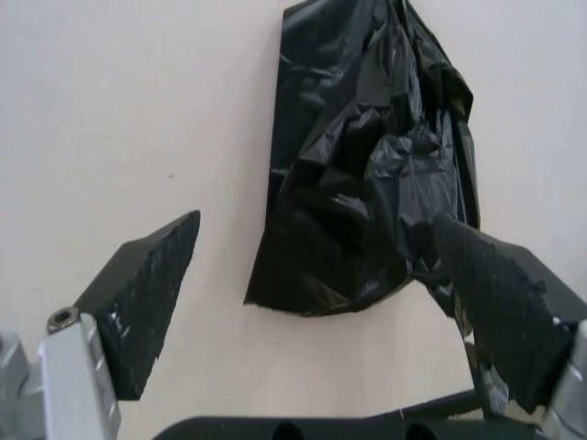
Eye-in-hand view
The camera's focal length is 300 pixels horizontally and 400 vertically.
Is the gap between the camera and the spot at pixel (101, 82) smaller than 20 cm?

No

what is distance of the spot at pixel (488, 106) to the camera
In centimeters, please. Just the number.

58.3

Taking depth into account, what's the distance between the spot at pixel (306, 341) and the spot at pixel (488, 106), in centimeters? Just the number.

50.2

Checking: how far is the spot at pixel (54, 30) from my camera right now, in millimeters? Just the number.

353

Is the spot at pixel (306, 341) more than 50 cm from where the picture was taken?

Yes

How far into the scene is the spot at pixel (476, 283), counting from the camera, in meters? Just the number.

0.095

